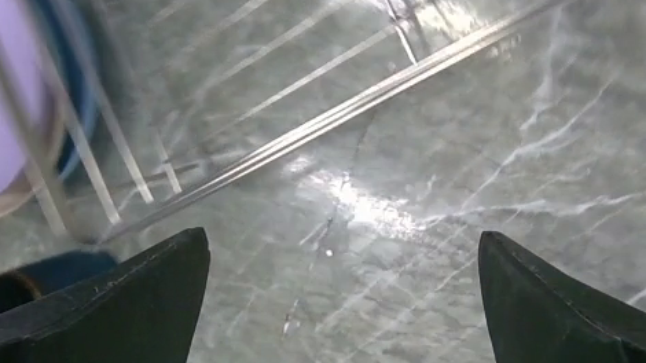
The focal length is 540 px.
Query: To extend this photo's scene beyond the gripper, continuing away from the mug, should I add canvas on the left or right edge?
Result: Right
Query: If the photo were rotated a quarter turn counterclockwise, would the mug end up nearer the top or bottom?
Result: Bottom
